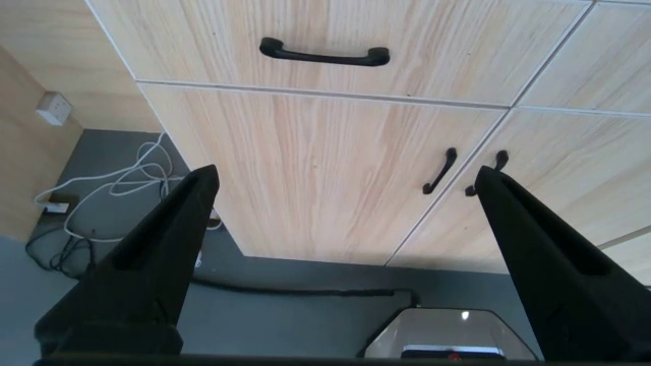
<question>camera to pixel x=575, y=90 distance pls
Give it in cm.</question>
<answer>Roughly 37.1 centimeters.</answer>
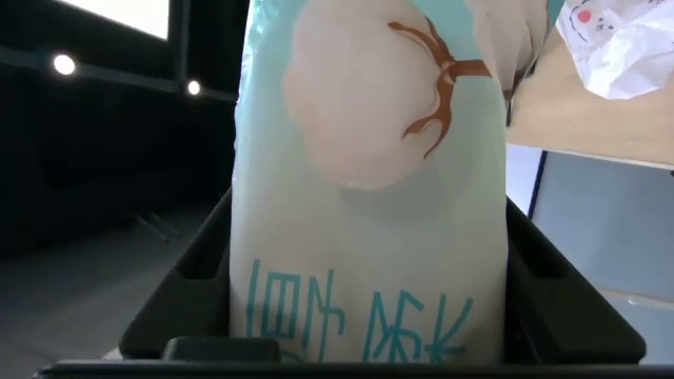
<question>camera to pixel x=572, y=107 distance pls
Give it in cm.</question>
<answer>Roughly 60.8 centimeters.</answer>
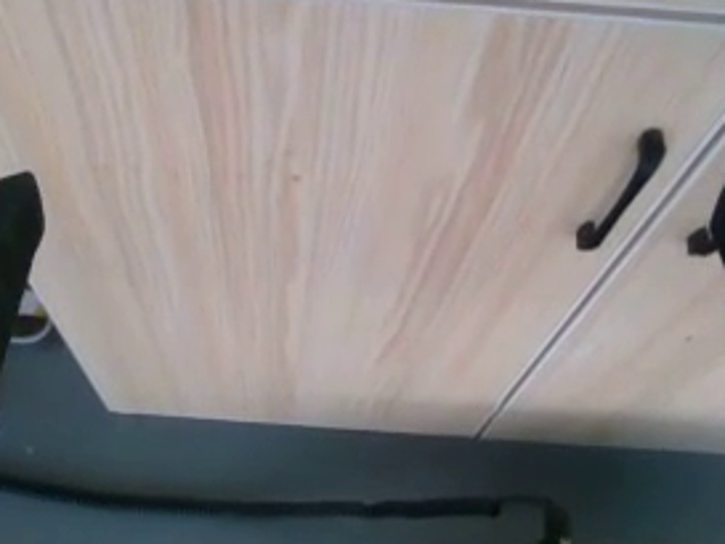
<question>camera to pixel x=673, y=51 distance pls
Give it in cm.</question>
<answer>Roughly 42.1 centimeters.</answer>
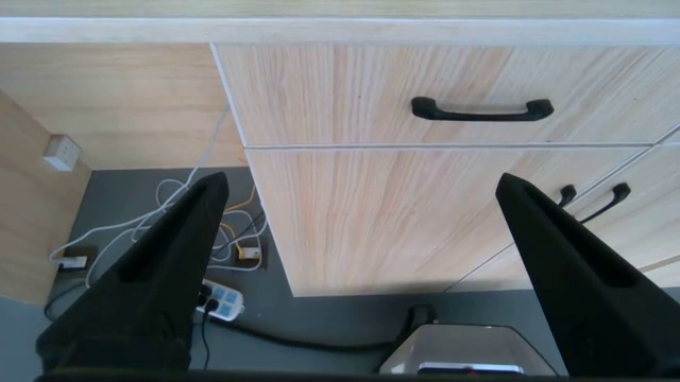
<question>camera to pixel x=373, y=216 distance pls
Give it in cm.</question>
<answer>Roughly 52.4 centimeters.</answer>
